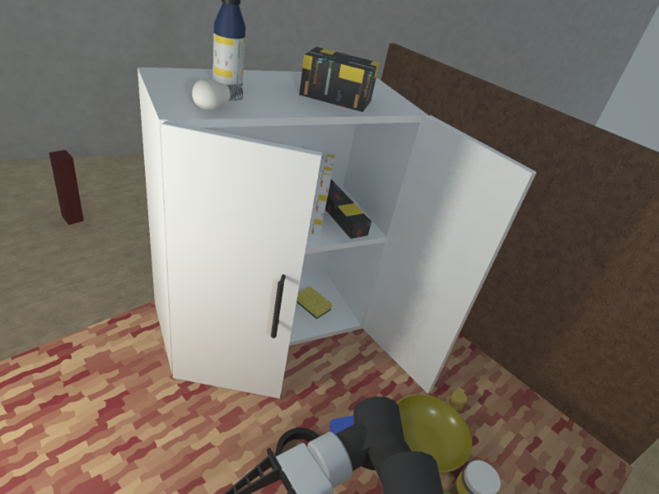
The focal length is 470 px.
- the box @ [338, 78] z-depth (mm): 825
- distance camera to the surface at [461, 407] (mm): 1074
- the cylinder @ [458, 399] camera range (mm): 1064
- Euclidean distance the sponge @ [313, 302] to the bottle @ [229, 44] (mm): 670
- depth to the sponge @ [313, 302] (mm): 1222
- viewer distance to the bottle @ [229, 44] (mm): 760
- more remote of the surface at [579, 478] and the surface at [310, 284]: surface at [310, 284]
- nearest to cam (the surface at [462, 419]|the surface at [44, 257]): surface at [462, 419]
